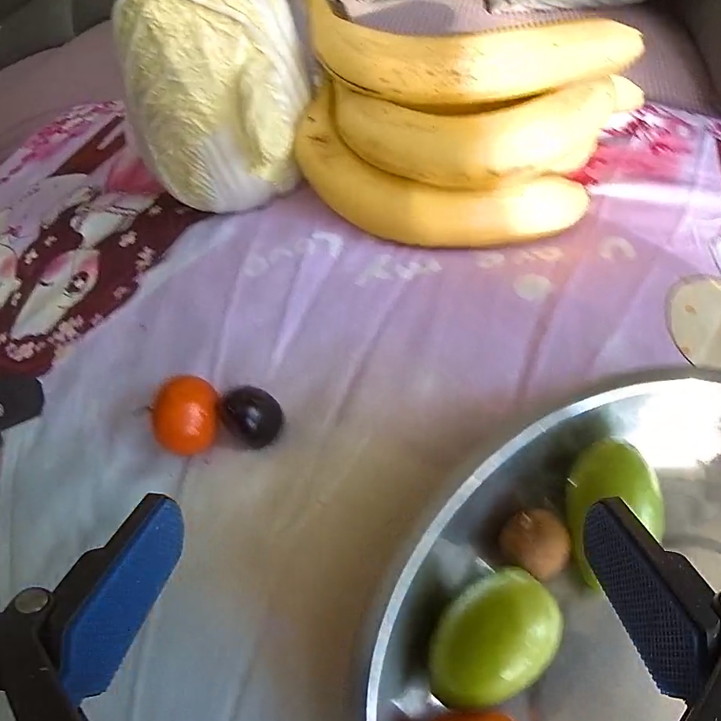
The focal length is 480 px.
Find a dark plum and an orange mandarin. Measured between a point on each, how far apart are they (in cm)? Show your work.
Dark plum: at (253, 417), depth: about 20.0 cm
Orange mandarin: at (185, 415), depth: about 19.7 cm
Difference in the image plane: about 3.0 cm
Depth difference = 20.0 - 19.7 = 0.3 cm
Straight-line distance = sqrt(difference in the image plane^2 + depth difference^2) = sqrt(3.0^2 + 0.3^2) = 3.0 cm
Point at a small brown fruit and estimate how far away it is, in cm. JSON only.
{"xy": [536, 541], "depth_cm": 15.5}
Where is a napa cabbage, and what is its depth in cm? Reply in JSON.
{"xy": [208, 77], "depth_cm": 19.5}
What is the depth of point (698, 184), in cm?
25.8
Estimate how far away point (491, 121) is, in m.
0.221
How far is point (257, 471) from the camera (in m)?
0.205
